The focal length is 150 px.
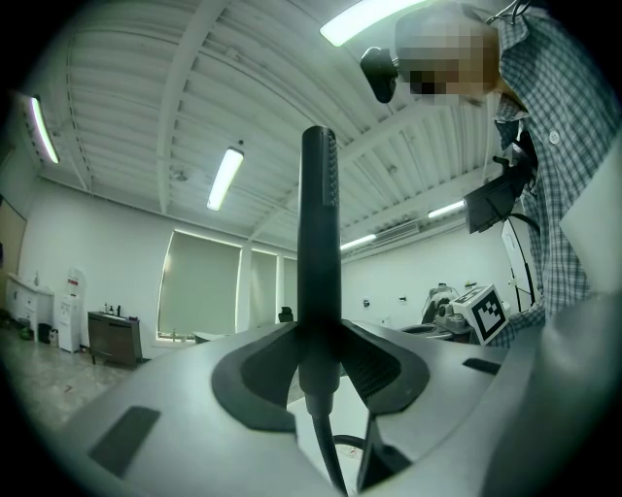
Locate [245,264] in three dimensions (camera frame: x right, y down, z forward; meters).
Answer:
(-1.740, 0.467, 3.488)

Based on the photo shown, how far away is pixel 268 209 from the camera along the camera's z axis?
2876 millimetres

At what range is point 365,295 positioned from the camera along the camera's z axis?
453.2 centimetres

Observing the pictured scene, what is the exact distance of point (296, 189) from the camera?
2.32 metres

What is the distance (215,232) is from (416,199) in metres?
4.50

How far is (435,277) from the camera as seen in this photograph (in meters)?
3.21

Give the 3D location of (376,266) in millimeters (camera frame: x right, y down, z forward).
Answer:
(1984, 655, 4473)

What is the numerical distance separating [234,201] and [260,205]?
1.667 ft

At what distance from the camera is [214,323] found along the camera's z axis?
2.59 m

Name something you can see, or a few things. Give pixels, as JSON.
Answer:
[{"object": "handle", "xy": [317, 251]}]

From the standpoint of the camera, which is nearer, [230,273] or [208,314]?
[208,314]

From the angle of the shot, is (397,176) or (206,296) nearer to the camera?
(397,176)

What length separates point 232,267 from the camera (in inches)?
130.11

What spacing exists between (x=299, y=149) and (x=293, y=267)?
343.4cm

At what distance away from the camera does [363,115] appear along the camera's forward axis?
1288 mm

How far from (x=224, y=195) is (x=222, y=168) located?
0.50 metres

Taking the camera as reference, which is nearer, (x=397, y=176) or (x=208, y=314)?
(x=397, y=176)

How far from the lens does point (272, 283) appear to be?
387.4cm
